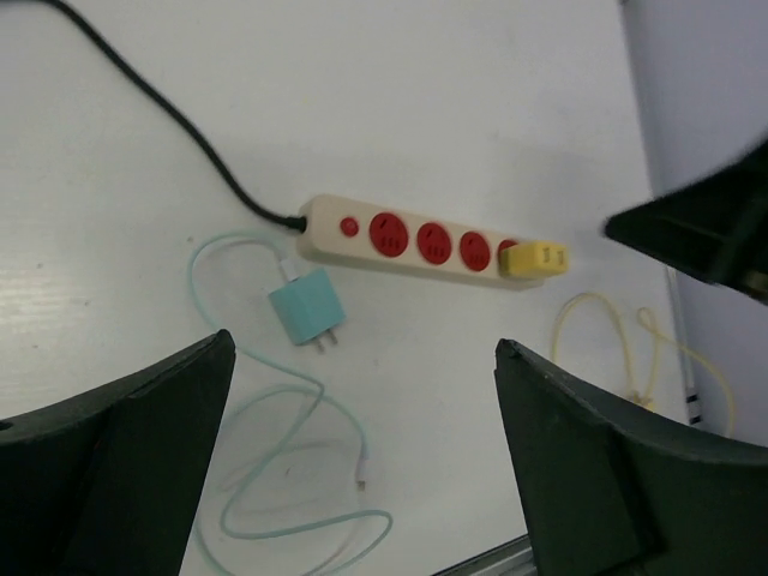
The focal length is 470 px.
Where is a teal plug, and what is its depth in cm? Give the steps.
Pixel: (305, 309)
Opposite edges: (284, 326), (338, 299)
Apparent size = √((338 - 284)² + (326 - 299)²) = 60 px
Actual size ≈ 4.4 cm
Depth = focal length · actual size / apparent size = 470 · 4.4 / 60 = 34.5 cm
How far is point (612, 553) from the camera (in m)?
0.074
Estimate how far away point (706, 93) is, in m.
0.650
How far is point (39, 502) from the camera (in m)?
0.066
